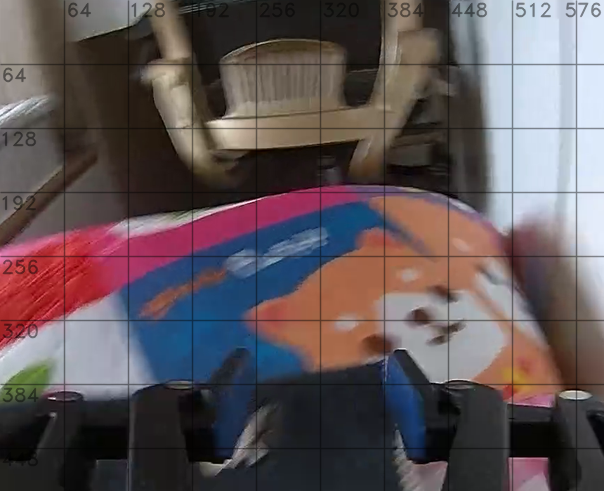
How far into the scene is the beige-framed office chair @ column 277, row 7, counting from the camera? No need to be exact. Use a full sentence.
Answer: Judging by eye, the beige-framed office chair @ column 277, row 7 is 78 centimetres from the camera.
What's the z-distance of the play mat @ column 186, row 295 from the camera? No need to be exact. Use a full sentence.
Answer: The range from the camera to the play mat @ column 186, row 295 is 30 centimetres.
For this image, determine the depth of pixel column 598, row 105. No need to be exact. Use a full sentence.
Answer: The range from the camera to pixel column 598, row 105 is 29 centimetres.
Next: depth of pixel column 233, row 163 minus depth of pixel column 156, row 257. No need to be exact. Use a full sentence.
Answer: Along the optical axis, pixel column 233, row 163 lies beyond pixel column 156, row 257 by 54 centimetres.
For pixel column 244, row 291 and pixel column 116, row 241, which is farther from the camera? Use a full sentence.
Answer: Given pixel column 244, row 291 and pixel column 116, row 241, the farther one from the lens is pixel column 116, row 241.
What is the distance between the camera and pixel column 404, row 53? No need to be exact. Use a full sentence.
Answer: Pixel column 404, row 53 appears at a camera distance of 74 centimetres.
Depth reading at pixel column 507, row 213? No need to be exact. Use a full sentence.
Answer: The distance from the camera to pixel column 507, row 213 comes out to 66 centimetres.
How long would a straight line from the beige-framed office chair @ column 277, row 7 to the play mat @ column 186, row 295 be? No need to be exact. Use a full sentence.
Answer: Taking depth into account, the beige-framed office chair @ column 277, row 7 and the play mat @ column 186, row 295 are 63 centimetres apart.
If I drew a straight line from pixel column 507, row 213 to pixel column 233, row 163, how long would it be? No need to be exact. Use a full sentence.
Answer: Pixel column 507, row 213 and pixel column 233, row 163 sit about 45 centimetres from each other.
